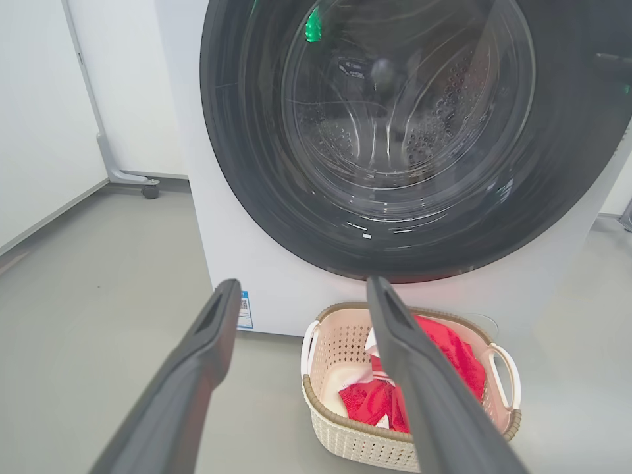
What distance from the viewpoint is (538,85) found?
365mm

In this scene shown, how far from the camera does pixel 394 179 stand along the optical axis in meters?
0.471

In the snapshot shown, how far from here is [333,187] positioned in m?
0.475

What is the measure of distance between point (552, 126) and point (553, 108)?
1.8 centimetres

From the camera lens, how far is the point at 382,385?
1.606 feet

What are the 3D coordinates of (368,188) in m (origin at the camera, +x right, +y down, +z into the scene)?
(0.077, -0.070, 0.479)

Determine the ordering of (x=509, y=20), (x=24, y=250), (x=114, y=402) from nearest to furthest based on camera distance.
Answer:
1. (x=509, y=20)
2. (x=114, y=402)
3. (x=24, y=250)

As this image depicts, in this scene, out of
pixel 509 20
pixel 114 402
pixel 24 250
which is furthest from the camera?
pixel 24 250

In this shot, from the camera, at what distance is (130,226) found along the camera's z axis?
954 mm

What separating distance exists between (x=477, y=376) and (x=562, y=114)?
35.7 cm

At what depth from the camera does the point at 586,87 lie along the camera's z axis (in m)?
0.337

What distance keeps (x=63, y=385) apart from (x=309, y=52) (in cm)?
65.2

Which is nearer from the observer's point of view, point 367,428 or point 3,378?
point 367,428

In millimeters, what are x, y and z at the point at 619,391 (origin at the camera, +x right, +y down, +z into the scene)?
(558, 283, 580)

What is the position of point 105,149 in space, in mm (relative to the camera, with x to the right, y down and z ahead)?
(-649, -270, 963)

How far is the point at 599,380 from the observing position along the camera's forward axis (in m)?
0.599

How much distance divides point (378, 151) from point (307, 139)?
3.98 inches

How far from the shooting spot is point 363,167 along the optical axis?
18.60 inches

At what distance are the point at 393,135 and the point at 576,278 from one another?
76.8cm

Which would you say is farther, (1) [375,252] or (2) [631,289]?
(2) [631,289]

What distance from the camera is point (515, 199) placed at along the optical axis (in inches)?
15.65

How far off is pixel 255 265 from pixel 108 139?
0.779 m
